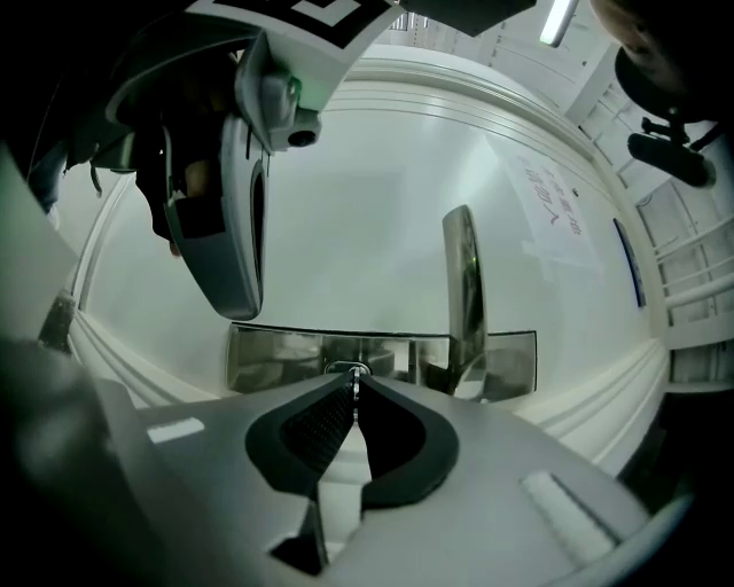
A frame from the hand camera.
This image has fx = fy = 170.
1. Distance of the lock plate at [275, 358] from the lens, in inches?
~5.7 in
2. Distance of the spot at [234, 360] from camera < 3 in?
no
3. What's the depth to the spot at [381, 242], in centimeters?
~18.2 cm
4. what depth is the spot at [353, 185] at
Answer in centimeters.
~20.0 cm
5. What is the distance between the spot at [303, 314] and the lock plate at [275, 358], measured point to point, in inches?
~1.9 in
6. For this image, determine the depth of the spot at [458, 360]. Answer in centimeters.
~9.7 cm
